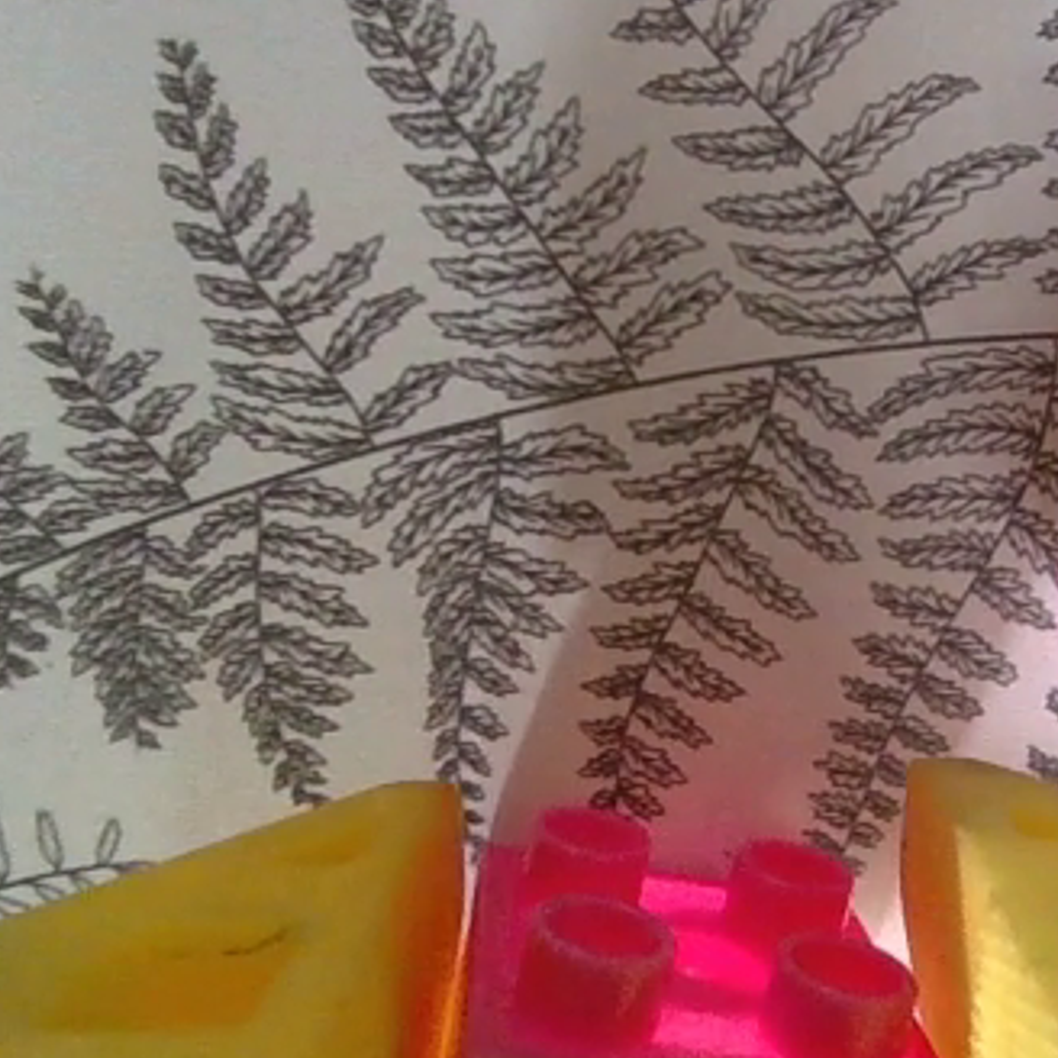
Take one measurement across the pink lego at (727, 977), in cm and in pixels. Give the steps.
Physical size ≈ 2.8 cm
Edges: (469, 977), (911, 977)
Size in pixels = 911 − 469 = 442 px
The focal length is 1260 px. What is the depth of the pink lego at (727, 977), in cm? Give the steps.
Distance = focal length × physical size / size in pixels = 1260 × 2.8 / 442 = 8.0 cm
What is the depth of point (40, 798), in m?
0.10
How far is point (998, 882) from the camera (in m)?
0.07
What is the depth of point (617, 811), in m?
0.10
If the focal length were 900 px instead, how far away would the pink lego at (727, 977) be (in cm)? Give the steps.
Distance = focal length × physical size / size in pixels = 900 × 2.8 / 442 = 5.7 cm
